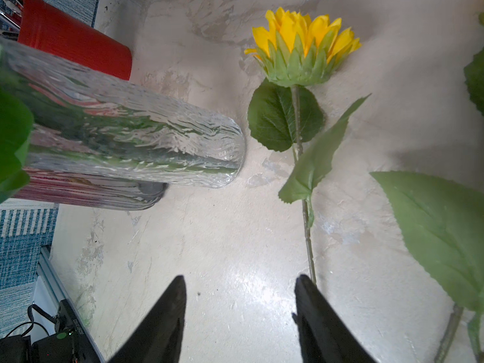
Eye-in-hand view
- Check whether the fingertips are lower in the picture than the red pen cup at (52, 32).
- Yes
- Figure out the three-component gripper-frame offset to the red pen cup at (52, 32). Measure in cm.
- 29.4 cm to the left / 11.0 cm up / 32.3 cm forward
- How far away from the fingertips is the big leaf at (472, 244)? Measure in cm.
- Around 13.3 cm
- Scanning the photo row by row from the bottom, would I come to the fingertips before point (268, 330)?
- No
